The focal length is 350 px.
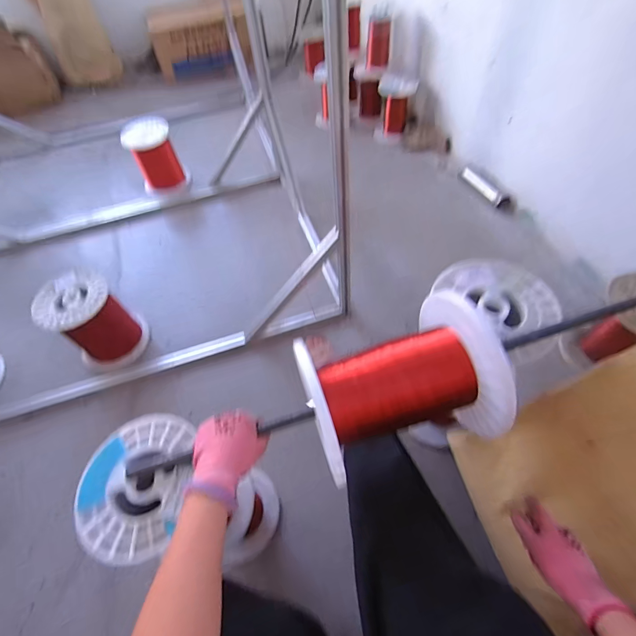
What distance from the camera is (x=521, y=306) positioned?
0.572 metres

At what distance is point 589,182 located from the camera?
1.119m

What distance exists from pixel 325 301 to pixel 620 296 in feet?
2.470

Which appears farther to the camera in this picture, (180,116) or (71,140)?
(180,116)

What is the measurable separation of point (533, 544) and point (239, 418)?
428mm

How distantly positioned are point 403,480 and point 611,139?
111.2cm

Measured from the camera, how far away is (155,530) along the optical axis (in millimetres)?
432

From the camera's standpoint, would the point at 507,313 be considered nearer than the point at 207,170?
Yes

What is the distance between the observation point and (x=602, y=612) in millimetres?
379

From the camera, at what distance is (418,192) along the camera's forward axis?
5.438 ft

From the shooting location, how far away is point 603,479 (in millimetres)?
514

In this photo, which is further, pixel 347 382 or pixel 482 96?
pixel 482 96

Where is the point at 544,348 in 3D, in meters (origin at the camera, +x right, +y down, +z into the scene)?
(0.335, 0.045, 0.519)

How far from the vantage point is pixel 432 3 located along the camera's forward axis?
1.389 m

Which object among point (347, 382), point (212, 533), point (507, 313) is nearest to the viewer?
point (212, 533)

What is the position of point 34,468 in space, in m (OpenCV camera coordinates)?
(-0.713, 0.380, 0.883)

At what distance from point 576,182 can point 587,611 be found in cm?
122.4

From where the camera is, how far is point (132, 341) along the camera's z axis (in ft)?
3.566

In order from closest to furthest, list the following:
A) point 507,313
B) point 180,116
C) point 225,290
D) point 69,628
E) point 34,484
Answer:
point 507,313, point 69,628, point 34,484, point 225,290, point 180,116

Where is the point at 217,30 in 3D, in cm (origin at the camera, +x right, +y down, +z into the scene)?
(-60.7, -172.9, 211.2)

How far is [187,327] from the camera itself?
1147mm

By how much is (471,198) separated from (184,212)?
3.764 feet

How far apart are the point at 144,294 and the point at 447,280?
1037 mm
